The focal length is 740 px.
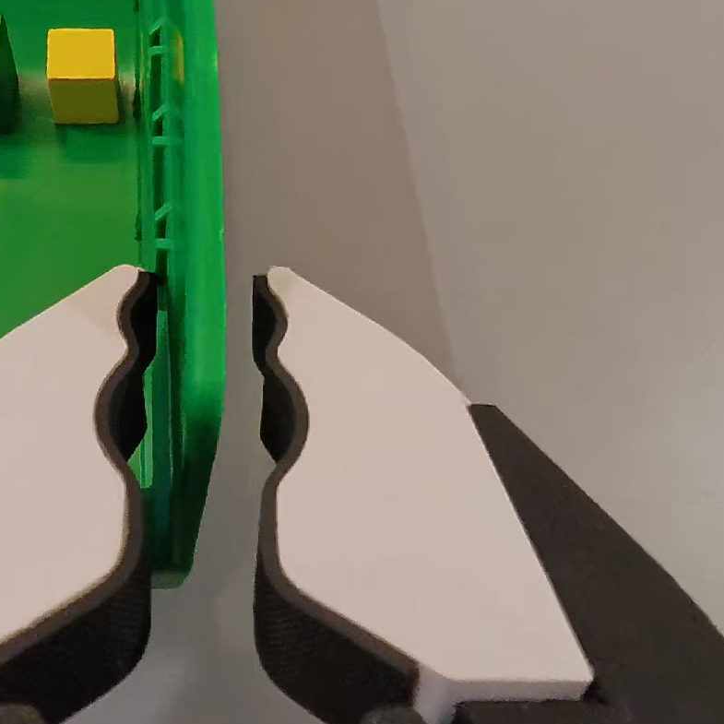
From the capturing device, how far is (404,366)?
10.4 centimetres

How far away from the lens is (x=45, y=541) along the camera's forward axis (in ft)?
0.23

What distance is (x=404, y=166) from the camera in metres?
0.24

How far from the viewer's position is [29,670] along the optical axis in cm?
6.2

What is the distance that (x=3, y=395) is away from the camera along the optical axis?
0.289ft

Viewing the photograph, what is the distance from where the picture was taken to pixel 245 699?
0.568 feet
